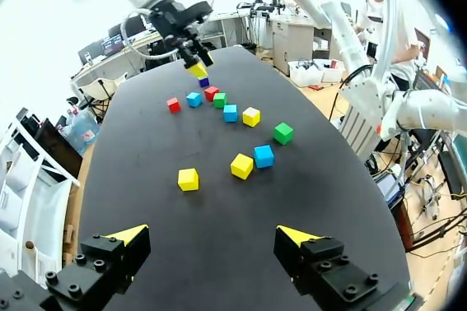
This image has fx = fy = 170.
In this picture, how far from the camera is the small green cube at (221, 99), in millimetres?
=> It's 435 millimetres away.
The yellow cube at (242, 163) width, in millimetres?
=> It measures about 38 millimetres.
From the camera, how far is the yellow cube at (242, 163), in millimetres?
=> The depth is 306 millimetres.
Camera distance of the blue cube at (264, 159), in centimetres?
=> The camera is 30.6 centimetres from the blue cube at (264, 159).
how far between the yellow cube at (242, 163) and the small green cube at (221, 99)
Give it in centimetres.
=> Just about 21.6 centimetres.
